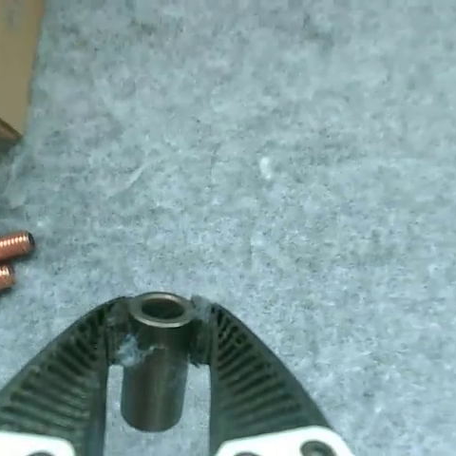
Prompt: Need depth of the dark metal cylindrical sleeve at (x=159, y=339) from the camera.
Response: 10.8 centimetres

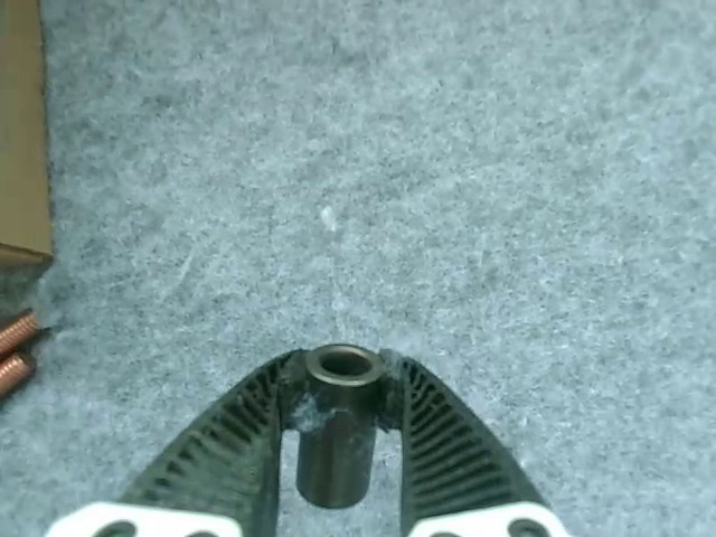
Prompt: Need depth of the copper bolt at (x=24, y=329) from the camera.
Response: 17.9 centimetres

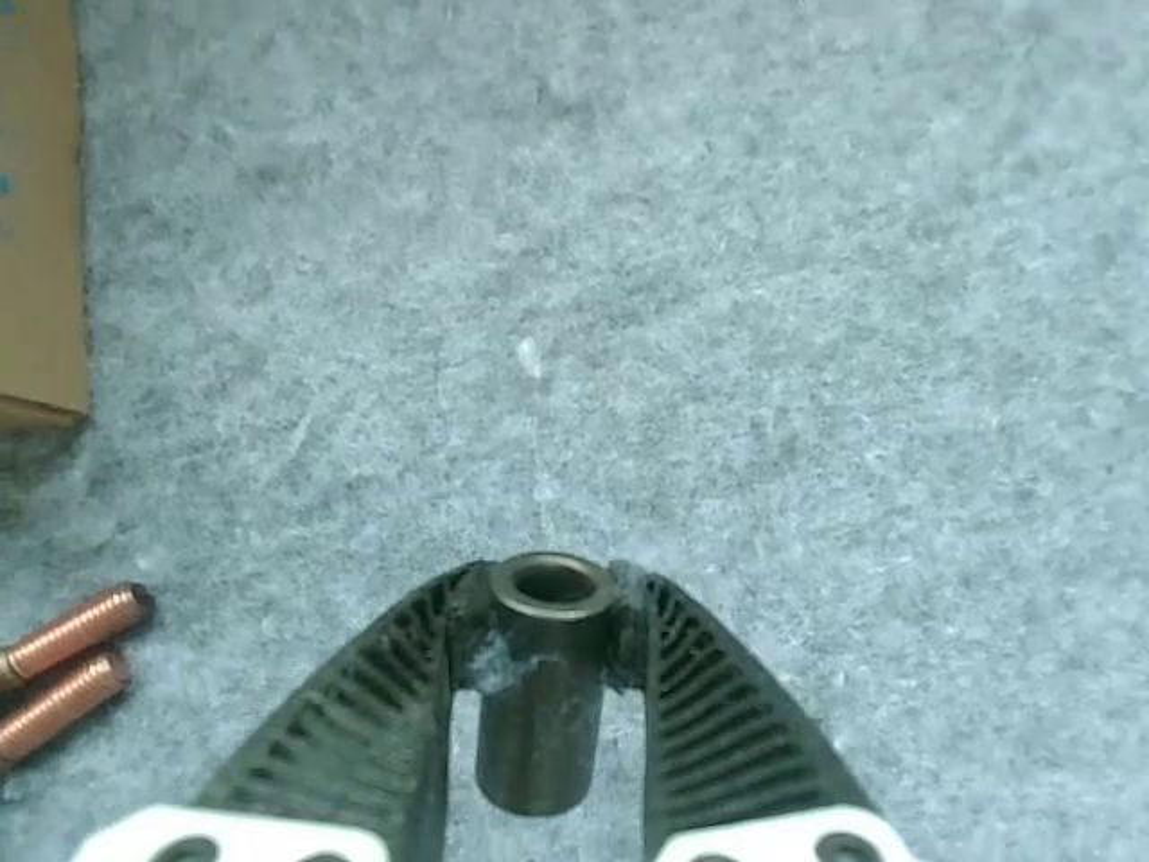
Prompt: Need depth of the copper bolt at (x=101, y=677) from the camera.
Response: 17.2 centimetres

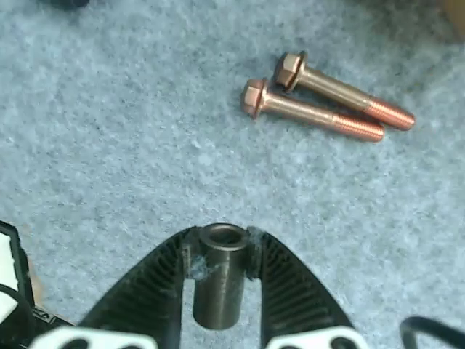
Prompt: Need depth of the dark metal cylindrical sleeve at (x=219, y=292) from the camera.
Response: 11.3 centimetres

